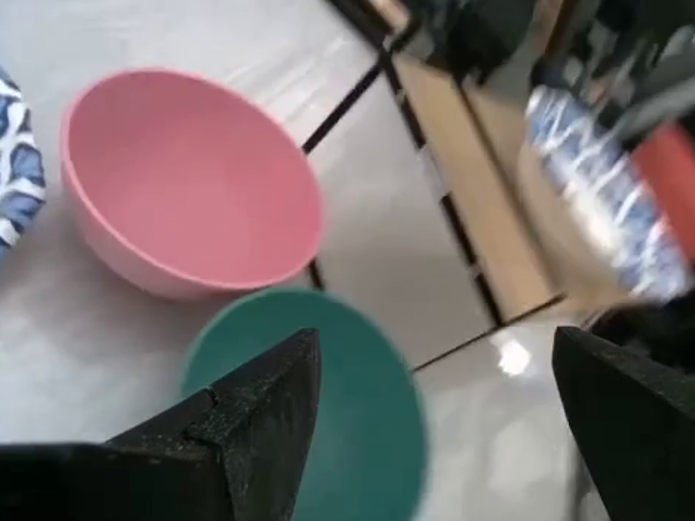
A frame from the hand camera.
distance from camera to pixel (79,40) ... 38.0 centimetres.
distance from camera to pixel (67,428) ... 26.1 centimetres.
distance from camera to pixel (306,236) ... 32.3 centimetres.
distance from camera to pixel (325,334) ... 31.3 centimetres.
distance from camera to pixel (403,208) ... 51.8 centimetres.
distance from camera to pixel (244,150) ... 35.0 centimetres.
